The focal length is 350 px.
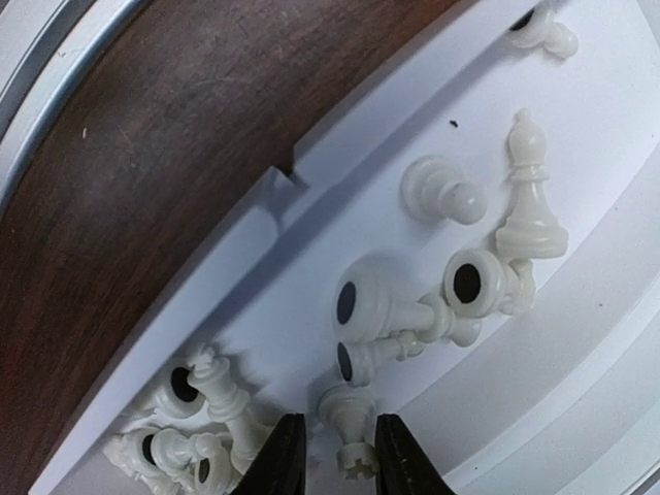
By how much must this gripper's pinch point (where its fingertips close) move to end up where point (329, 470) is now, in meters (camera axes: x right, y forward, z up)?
(-0.004, 0.018, -0.028)

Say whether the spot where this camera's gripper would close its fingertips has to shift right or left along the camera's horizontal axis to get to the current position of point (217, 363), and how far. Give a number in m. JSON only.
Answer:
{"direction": "left", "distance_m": 0.034}

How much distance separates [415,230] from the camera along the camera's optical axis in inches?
3.44

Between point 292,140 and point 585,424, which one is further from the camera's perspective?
point 585,424

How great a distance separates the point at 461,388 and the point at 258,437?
64 mm

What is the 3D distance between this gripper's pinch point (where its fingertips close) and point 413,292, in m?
0.046

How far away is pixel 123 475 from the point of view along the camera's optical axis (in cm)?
9.8

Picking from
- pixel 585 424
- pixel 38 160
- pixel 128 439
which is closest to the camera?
pixel 38 160

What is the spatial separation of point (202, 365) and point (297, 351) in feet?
0.089

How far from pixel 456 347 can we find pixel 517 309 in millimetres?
22

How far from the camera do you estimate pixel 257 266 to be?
0.085 m

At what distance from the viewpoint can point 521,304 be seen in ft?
0.306

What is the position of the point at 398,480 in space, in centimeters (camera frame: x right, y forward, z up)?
(1.4, 6.5, -5.2)

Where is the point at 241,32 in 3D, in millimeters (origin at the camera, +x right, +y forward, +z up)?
(-21, 68, 49)

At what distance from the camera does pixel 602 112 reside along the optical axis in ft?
0.266

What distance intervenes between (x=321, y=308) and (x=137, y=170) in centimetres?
6.0

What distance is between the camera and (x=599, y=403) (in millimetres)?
114

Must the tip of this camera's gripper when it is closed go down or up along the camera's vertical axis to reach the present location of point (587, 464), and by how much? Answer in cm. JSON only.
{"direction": "down", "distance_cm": 3.6}

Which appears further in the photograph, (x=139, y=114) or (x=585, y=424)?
(x=585, y=424)

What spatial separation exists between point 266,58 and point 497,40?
5.8cm

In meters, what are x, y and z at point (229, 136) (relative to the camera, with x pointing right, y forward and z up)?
(-0.025, 0.076, 0.025)

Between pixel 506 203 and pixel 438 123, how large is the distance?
30mm

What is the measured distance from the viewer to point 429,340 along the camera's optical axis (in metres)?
0.090

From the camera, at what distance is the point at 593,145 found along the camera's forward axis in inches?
3.32

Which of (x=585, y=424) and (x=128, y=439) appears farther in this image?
(x=585, y=424)

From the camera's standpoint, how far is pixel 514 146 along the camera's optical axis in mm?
80

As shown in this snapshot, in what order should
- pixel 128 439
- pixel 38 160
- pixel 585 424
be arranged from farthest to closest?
pixel 585 424 → pixel 128 439 → pixel 38 160
